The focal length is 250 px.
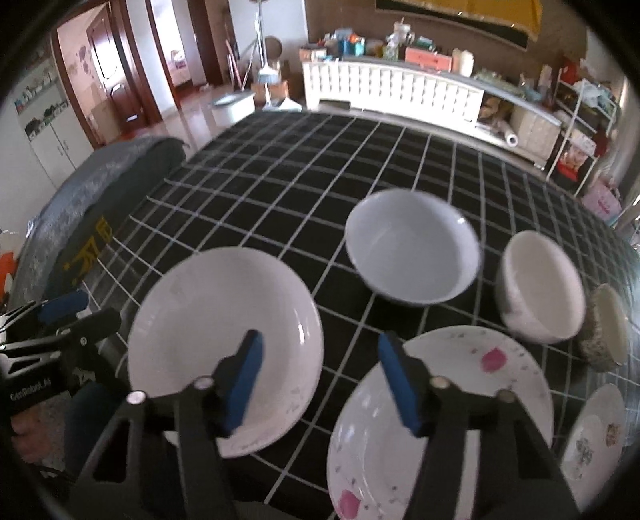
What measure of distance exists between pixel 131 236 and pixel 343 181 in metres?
0.330

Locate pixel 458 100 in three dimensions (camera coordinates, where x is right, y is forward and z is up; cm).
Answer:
(82.7, 103.5, 103.9)

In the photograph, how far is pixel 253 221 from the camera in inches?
11.09

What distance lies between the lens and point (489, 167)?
330 mm

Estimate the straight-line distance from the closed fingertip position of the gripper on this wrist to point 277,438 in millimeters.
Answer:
80

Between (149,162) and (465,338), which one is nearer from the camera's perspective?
(465,338)

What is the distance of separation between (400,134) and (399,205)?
0.265 meters

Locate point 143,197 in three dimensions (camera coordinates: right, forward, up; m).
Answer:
(-0.489, 0.517, 0.203)

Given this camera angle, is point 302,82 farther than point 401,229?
Yes

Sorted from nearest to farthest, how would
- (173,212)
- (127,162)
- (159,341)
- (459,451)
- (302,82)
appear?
(459,451)
(159,341)
(173,212)
(127,162)
(302,82)

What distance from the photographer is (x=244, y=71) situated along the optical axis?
1463mm

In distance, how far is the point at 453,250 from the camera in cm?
20.3

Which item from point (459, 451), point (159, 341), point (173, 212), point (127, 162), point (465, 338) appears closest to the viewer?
point (459, 451)

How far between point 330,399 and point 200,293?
5.76 inches

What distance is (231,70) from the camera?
1467 mm

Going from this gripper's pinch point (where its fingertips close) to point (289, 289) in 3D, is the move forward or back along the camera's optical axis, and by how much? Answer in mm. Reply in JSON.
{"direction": "forward", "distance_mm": 63}

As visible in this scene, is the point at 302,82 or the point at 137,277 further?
the point at 302,82

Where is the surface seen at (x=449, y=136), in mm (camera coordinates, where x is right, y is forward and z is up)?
(795, 1199, 843)

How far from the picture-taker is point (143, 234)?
0.291m

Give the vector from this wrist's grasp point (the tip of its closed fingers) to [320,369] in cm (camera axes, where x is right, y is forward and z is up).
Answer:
(-0.2, 3.0, -3.0)

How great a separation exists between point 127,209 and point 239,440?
637mm

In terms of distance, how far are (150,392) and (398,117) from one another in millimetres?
1750

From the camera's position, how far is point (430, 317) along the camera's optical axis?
205 millimetres

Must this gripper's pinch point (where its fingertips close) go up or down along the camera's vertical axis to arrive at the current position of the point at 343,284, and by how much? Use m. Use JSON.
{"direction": "up", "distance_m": 0.025}

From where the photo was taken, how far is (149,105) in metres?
1.731

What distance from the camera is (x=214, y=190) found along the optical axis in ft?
1.066

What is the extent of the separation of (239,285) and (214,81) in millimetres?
3798
